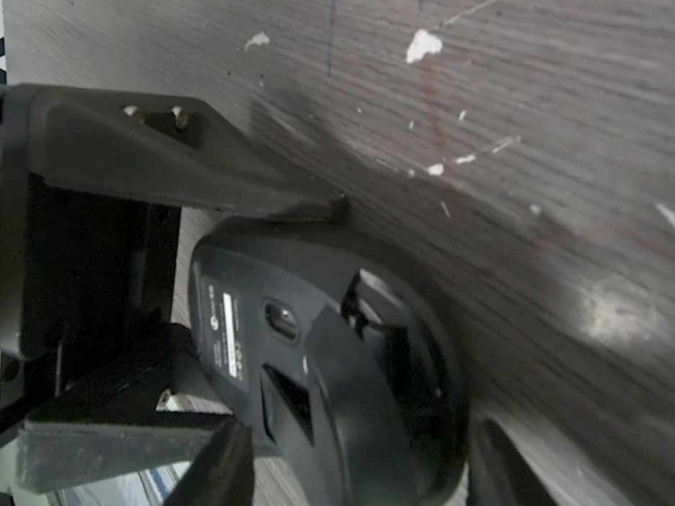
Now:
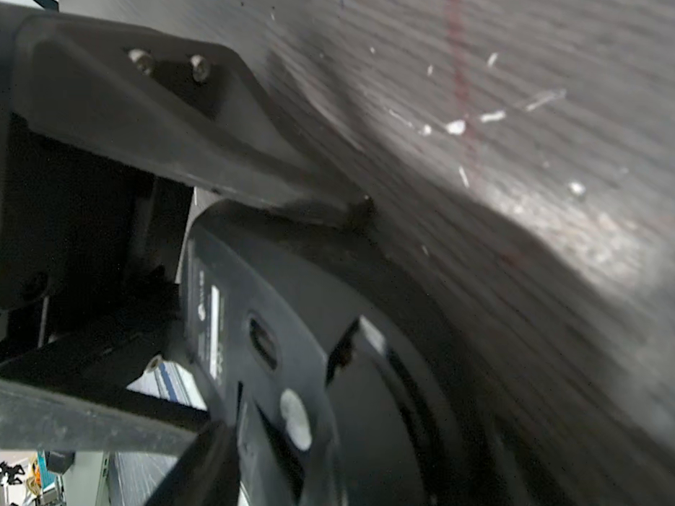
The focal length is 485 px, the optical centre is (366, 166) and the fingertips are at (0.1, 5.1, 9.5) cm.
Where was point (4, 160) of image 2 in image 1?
[24, 217]
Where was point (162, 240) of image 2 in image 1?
[156, 287]
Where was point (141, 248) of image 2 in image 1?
[138, 296]
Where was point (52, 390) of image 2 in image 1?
[85, 423]
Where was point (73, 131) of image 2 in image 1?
[86, 179]
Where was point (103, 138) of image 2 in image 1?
[114, 181]
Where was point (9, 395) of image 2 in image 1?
[44, 436]
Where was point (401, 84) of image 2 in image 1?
[387, 137]
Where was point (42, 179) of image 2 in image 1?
[55, 235]
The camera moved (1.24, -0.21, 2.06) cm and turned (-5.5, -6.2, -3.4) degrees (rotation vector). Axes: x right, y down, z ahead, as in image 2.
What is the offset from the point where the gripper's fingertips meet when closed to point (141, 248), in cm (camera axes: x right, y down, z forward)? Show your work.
In image 1: (138, 296)
Lens distortion: small
With the camera's turn undone = (138, 296) rotated by (5.5, 6.2, 3.4) degrees = (197, 231)
Parallax in x = 197 - 141 = 56 px
Pixels from centre = 197 - 366 = -169 px
Depth = (focal length * move right - pixels from centre * move ahead) / parallax = (485 * 1.24 - (-169) * 2.06) / 56 = (601.4 - (-348.14)) / 56 = 949.54 / 56 = 17.0 cm
Right of the camera ≈ -7.9 cm
Down from the camera ≈ 2.7 cm
From the fingertips = (right, down, depth) - fingertips = (-7.9, 2.7, 17.0) - (0.1, 5.1, 9.5) = (-8.0, -2.4, 7.5) cm
Between the fingers? no
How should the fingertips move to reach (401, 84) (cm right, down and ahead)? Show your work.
In image 1: (387, 137)
Lens distortion: small
With the camera's turn undone = (387, 137) rotated by (5.5, 6.2, 3.4) degrees = (444, 92)
Parallax in x = 444 - 401 = 43 px
Pixels from centre = 444 - 366 = 78 px
Depth = (focal length * move right - pixels from centre * move ahead) / parallax = (485 * 1.24 - 78 * 2.06) / 43 = (601.4 - 160.68) / 43 = 440.72 / 43 = 10.2 cm
Right of the camera = (x - centre x) * depth / focal length = (401 - 366) * 10.2 / 485 = 0.7 cm
Down from the camera = (y - centre y) * depth / focal length = (84 - 166) * 10.2 / 485 = -1.7 cm
From the fingertips = (right, down, depth) - fingertips = (0.7, -1.7, 10.2) - (0.1, 5.1, 9.5) = (0.6, -6.8, 0.7) cm
Between the fingers? no
